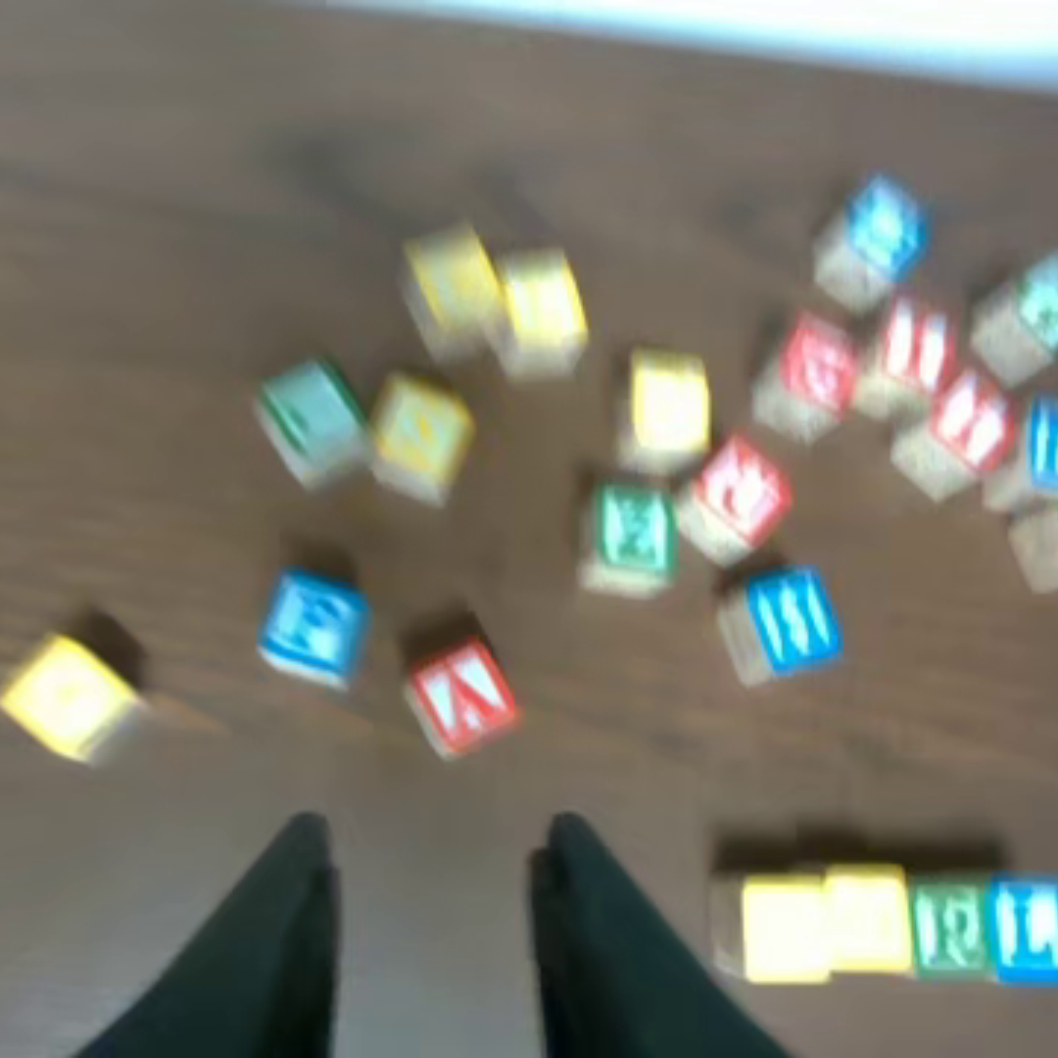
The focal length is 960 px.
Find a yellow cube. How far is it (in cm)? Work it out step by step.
Location: (63, 695)
Opposite edges: (28, 663), (107, 734)
Span in the image = sqrt((107 - 28)^2 + (734 - 663)^2) = 106 px
Physical span ≈ 3.6 cm
Depth = focal length * physical span / span in the image = 960 * 3.6 / 106 = 32.6 cm
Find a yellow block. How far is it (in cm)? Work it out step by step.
Location: (868, 894)
Opposite edges: (863, 864), (873, 972)
Span in the image = sqrt((873 - 863)^2 + (972 - 864)^2) = 108 px
Physical span ≈ 3.6 cm
Depth = focal length * physical span / span in the image = 960 * 3.6 / 108 = 32.0 cm
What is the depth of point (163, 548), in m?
0.371
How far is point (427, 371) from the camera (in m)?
0.404
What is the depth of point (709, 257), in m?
0.435
